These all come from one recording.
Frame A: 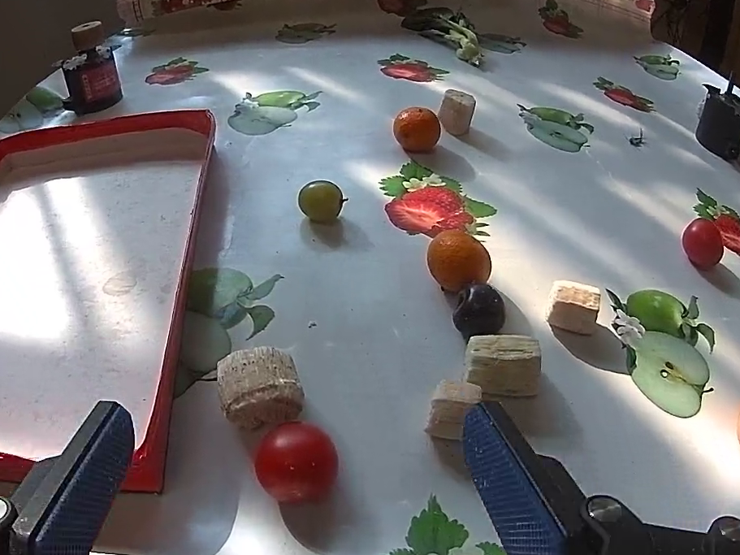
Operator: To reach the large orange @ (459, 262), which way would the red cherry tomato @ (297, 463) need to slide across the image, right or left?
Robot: right
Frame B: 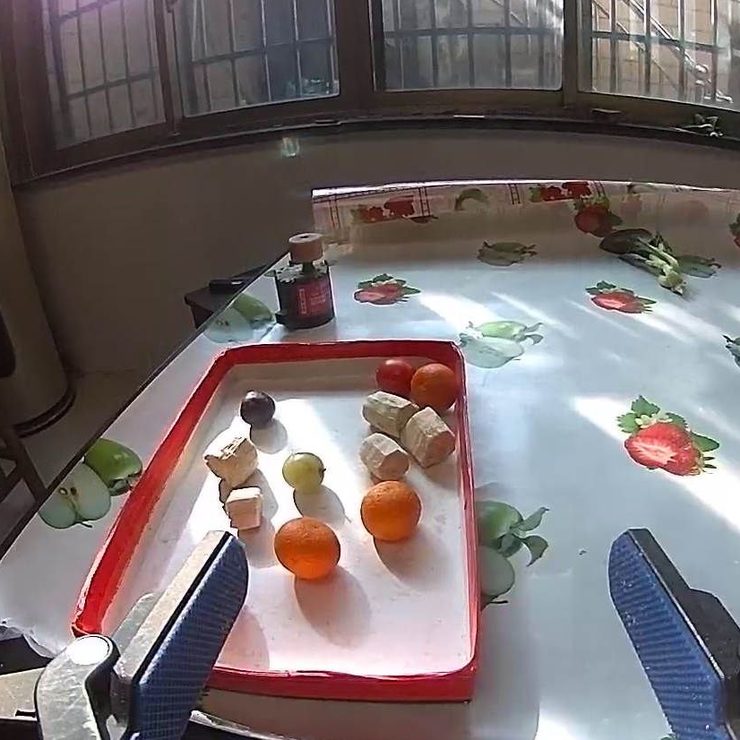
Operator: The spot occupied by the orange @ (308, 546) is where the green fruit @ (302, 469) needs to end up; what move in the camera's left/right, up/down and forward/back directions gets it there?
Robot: right 17 millimeters, down 30 millimeters, back 67 millimeters
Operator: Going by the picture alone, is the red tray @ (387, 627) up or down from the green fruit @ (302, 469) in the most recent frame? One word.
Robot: down
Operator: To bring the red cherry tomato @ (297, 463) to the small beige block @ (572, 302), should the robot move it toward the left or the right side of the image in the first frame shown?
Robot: right
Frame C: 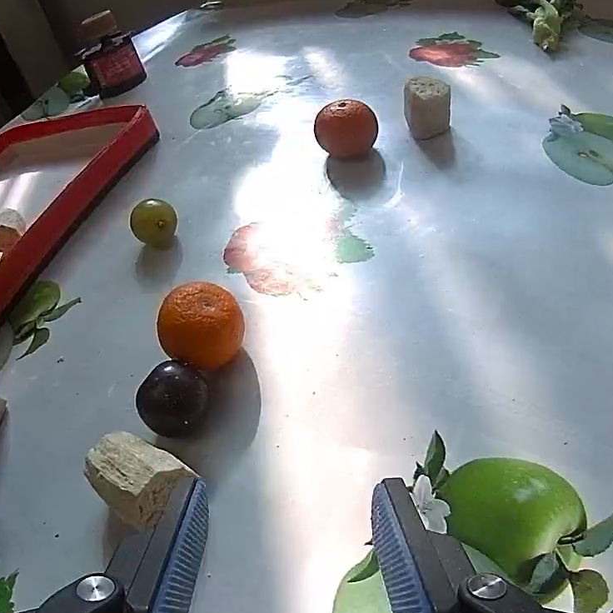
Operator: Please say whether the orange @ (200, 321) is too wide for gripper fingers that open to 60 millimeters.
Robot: no
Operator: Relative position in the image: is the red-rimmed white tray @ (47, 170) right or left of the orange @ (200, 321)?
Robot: left
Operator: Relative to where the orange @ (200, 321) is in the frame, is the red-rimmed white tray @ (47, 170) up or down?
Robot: up
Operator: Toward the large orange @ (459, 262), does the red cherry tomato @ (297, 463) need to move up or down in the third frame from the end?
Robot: up
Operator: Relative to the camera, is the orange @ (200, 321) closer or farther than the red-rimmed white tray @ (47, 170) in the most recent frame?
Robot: closer
